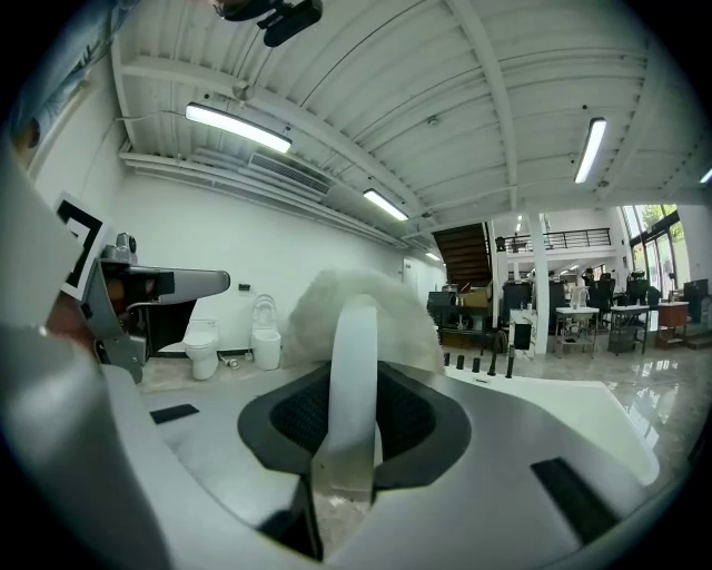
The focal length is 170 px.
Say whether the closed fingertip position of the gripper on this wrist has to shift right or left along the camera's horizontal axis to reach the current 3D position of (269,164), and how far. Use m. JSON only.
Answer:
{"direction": "left", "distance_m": 1.194}

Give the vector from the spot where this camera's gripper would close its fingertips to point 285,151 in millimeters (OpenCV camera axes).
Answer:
(-824, -1518, 1474)

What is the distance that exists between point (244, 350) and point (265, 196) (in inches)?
102.64

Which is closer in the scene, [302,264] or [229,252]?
[229,252]

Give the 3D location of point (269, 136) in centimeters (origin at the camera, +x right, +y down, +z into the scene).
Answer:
(-91.4, -148.8, 132.1)

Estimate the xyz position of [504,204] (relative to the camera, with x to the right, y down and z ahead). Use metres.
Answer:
(3.002, -1.542, 2.641)

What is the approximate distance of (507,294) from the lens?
9.044ft

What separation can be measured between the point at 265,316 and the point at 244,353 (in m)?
0.723

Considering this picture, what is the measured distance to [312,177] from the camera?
2298 millimetres

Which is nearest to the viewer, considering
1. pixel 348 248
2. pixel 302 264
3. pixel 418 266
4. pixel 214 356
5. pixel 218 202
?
pixel 214 356

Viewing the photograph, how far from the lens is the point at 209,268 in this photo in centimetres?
203.6

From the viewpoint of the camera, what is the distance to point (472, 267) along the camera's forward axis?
4.255m

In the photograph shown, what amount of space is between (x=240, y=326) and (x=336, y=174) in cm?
286.5

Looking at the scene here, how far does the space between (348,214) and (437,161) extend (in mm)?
2306

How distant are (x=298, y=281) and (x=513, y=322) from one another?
3830 millimetres

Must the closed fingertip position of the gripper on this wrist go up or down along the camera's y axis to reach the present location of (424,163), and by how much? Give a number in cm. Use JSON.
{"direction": "up", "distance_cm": 173.6}

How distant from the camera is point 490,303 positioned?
309.4 centimetres

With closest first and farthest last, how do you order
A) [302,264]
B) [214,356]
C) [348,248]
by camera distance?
[214,356] → [302,264] → [348,248]

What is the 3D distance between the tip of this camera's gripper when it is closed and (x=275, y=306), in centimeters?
272.5

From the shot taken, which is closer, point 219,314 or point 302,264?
point 219,314

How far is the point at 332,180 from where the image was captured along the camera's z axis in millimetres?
2620

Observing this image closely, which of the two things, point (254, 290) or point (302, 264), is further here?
point (302, 264)

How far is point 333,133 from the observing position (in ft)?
5.137

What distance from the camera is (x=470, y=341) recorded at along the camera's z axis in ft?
9.513

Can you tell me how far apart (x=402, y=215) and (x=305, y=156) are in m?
1.942

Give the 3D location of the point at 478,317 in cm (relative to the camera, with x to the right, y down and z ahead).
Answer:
(257.5, 81.5, 310.1)

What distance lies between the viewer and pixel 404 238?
441.2 centimetres
